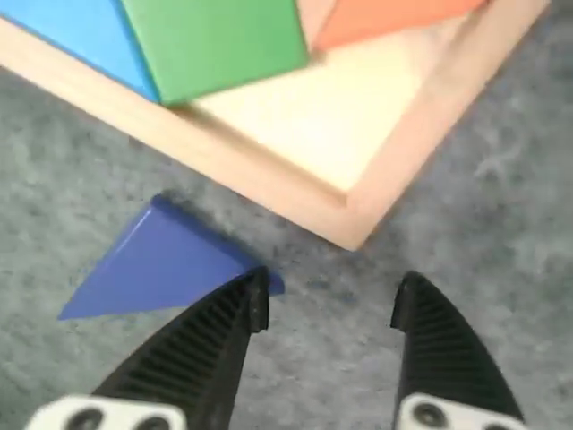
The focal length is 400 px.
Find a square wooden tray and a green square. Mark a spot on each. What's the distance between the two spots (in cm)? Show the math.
Square wooden tray: pixel (323, 142), depth ≈ 10.5 cm
Green square: pixel (203, 47), depth ≈ 9.1 cm
Gap in the image plane ≈ 3.4 cm
Depth gap = 10.5 - 9.1 = 1.4 cm
Straight-line distance = √(gap in the image plane² + depth gap²) = √(3.4² + 1.4²) = 3.7 cm
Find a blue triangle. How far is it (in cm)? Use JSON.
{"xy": [92, 30], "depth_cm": 8.9}
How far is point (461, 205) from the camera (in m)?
0.116
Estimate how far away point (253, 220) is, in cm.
11.9
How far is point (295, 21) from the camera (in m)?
0.089
